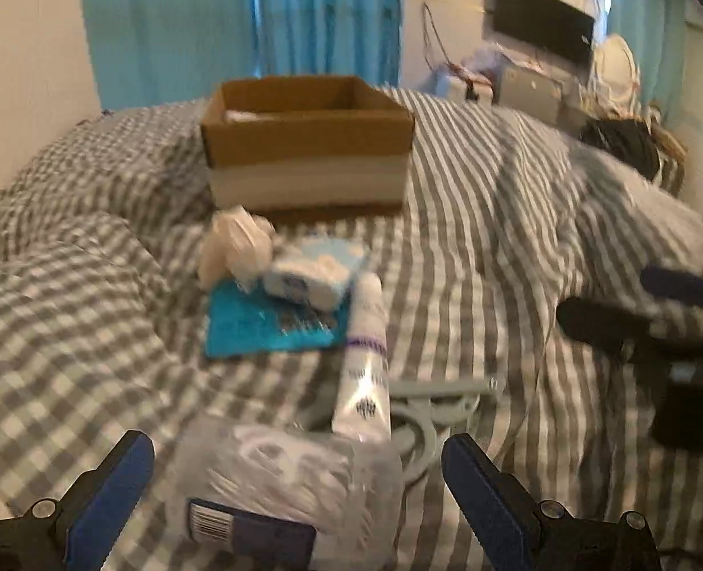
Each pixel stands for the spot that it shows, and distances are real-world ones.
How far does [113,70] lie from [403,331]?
3.646ft

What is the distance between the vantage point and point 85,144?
49.1 cm

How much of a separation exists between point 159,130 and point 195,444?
60.8 centimetres

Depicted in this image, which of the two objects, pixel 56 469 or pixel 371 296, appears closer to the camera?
pixel 56 469

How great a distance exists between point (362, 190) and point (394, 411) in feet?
0.667

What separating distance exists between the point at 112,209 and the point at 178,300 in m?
0.176

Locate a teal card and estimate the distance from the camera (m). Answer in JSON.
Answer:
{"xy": [265, 327], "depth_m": 0.215}

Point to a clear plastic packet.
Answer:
(285,505)

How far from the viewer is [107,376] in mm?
145

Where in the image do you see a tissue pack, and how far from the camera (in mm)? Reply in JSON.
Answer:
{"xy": [316, 275], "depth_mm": 215}

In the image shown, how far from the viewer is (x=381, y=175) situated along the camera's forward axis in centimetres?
30.5

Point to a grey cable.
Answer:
(430, 411)

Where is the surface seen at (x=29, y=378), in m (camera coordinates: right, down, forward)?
(-0.148, 0.038, 0.107)

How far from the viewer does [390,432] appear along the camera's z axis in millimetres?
165

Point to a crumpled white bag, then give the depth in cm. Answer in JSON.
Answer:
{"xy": [233, 242], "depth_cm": 21.2}

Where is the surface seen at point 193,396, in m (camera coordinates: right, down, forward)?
(-0.089, 0.062, 0.178)

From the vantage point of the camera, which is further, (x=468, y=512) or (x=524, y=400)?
(x=524, y=400)

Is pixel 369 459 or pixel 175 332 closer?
pixel 369 459

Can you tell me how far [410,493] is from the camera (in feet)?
0.474

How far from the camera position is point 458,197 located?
1.245ft

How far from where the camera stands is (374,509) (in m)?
0.108

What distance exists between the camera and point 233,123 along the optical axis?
244 millimetres

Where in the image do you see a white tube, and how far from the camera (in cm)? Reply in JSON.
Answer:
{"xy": [364, 356], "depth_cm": 18.7}
